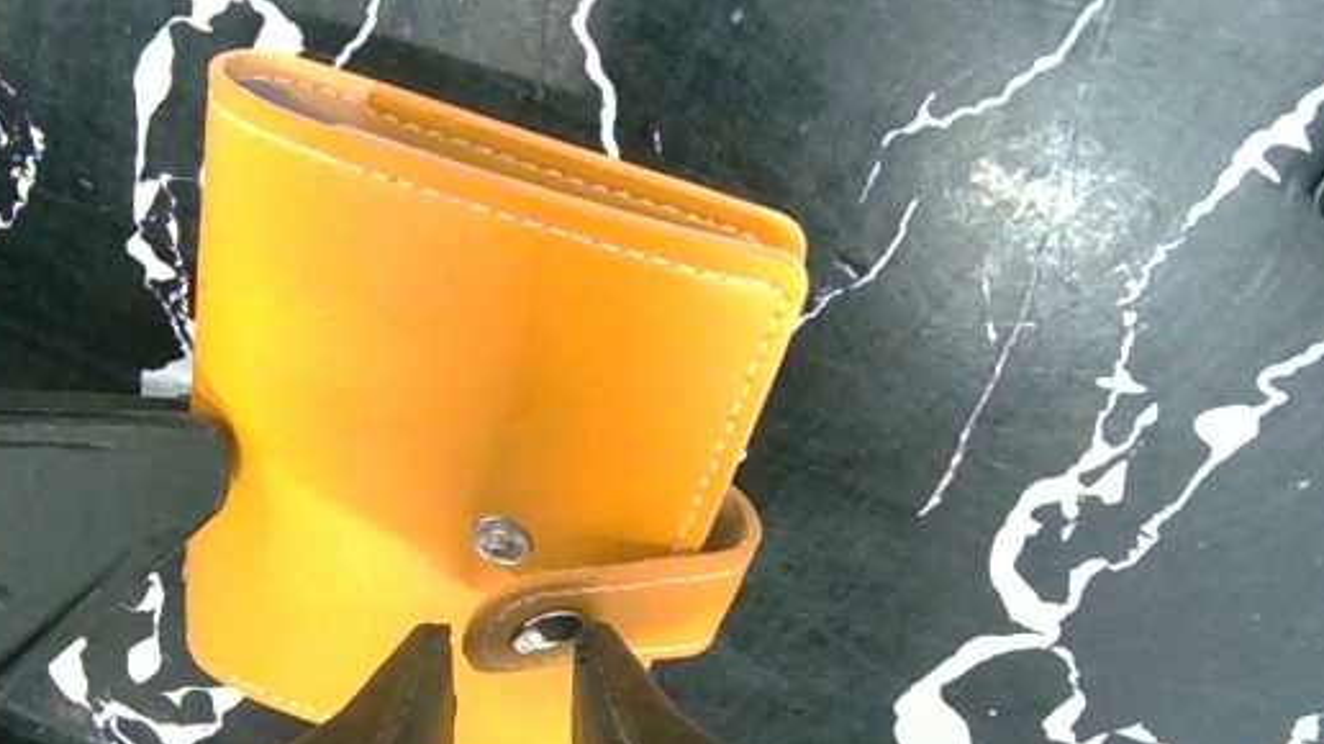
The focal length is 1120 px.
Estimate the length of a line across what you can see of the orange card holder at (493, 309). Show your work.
True size: about 8.0 cm
Opposite edges: (196, 355), (757, 539)
Apparent size = sqrt((757 - 196)^2 + (539 - 355)^2) = 590 px
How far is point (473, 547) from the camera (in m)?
0.155
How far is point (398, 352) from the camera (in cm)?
13.9
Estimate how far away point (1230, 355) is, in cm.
13.6
